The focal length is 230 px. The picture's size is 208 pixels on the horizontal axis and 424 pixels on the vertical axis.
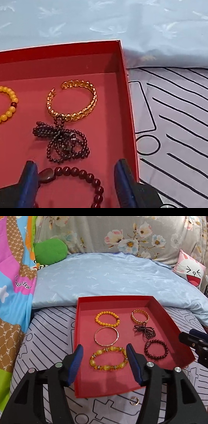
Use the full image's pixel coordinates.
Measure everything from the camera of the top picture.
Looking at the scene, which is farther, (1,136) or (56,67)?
(56,67)

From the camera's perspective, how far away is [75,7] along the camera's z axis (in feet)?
1.214

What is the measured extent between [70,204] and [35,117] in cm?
11.1

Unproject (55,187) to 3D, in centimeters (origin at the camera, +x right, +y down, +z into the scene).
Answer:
(-4.2, 7.5, 19.8)

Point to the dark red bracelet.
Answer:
(71, 200)

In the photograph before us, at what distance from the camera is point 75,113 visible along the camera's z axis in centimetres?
24.7

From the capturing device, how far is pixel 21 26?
0.341 m

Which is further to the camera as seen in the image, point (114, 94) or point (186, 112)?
point (114, 94)

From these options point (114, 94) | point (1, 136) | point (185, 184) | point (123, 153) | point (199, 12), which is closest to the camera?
point (185, 184)

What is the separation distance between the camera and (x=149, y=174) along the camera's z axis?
203 mm

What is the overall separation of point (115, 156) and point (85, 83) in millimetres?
102

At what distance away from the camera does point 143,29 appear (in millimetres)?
307

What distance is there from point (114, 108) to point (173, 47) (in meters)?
0.108

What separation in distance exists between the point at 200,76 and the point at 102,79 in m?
0.129

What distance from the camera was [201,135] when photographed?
0.746 feet

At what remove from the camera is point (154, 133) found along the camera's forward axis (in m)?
0.233

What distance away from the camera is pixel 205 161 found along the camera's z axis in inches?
8.16

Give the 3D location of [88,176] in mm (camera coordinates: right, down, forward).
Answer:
(-13, 63, 200)
